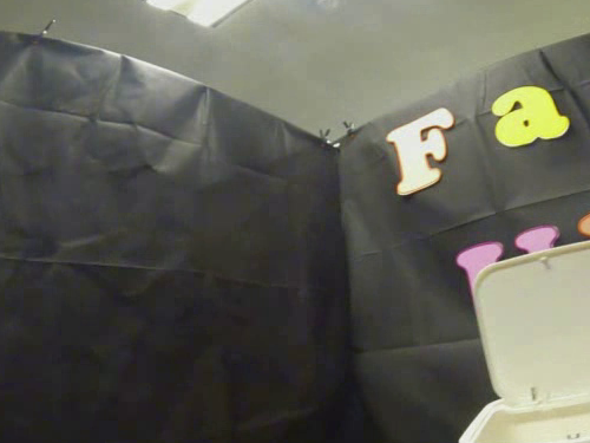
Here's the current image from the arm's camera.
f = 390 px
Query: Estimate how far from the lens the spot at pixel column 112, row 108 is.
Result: 755 mm
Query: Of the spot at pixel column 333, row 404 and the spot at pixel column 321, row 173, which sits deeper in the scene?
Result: The spot at pixel column 321, row 173
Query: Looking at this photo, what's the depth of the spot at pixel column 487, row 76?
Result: 1031 mm
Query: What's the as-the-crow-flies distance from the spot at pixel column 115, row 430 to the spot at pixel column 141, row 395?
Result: 96 mm
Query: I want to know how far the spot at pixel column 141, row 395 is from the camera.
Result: 593 mm
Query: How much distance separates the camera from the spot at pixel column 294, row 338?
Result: 960 mm
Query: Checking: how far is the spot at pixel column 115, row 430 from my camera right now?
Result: 521 mm
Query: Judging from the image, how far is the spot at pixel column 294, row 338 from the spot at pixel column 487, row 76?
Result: 1106 mm
